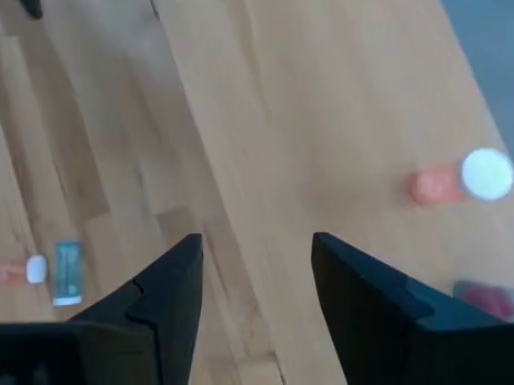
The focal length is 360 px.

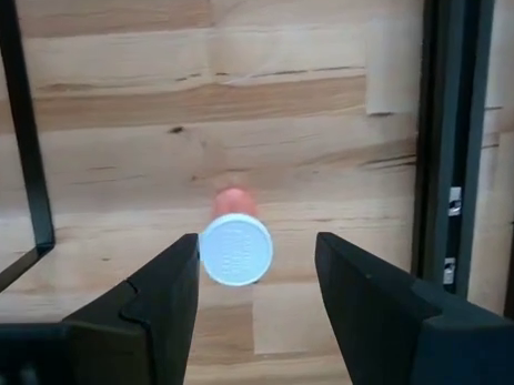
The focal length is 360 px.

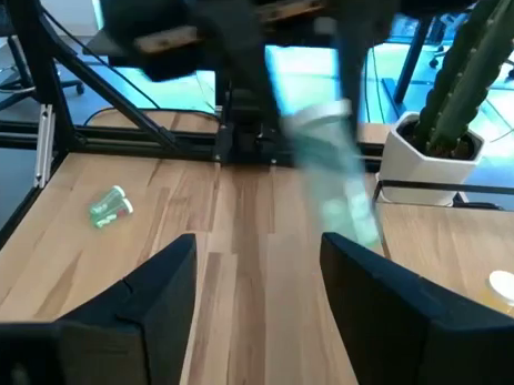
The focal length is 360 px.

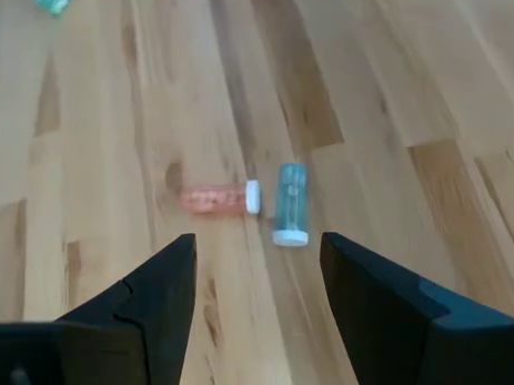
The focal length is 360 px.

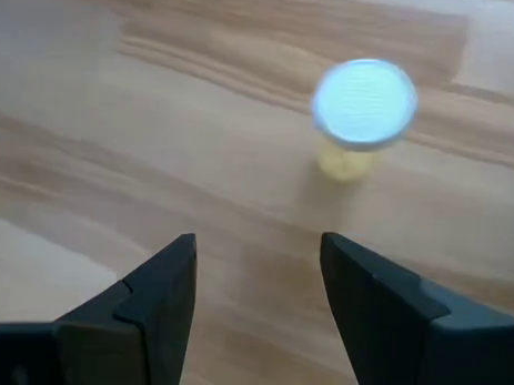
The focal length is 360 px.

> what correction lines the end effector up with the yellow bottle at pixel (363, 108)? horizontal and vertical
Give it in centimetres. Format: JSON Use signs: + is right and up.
{"right_cm": 2.7, "up_cm": 4.0}
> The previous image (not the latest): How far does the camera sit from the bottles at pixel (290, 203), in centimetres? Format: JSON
{"estimate_cm": 28.2}
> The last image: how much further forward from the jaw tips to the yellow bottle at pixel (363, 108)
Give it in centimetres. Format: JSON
{"estimate_cm": 0.6}
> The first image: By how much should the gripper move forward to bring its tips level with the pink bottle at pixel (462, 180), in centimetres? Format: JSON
{"estimate_cm": 7.8}
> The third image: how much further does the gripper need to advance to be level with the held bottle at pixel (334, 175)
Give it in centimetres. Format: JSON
{"estimate_cm": 5.3}
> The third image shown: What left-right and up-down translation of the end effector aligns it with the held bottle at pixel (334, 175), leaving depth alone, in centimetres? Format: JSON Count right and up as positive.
{"right_cm": 3.5, "up_cm": 0.4}
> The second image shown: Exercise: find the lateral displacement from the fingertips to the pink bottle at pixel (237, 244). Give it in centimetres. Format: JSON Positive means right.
{"right_cm": -0.8}
